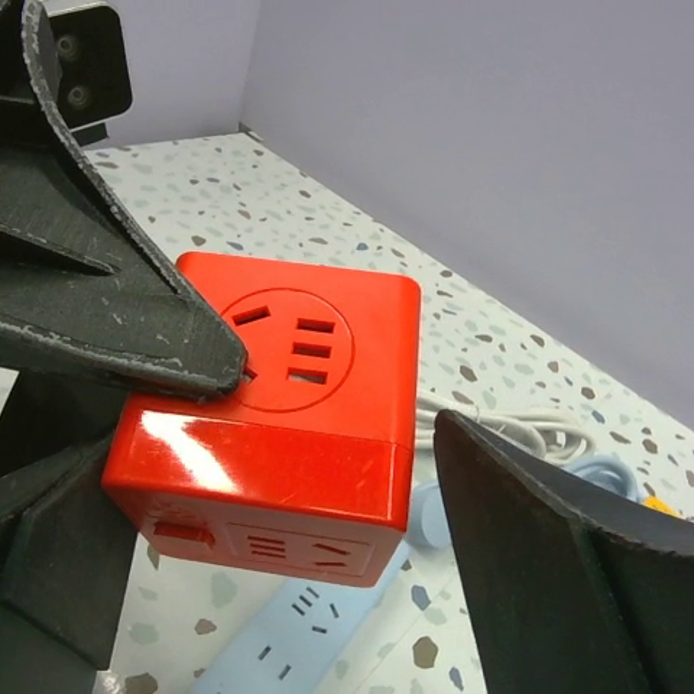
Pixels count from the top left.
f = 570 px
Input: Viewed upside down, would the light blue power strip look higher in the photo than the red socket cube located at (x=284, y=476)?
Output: yes
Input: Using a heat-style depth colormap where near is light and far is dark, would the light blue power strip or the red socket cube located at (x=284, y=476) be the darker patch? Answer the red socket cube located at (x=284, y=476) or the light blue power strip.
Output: the light blue power strip
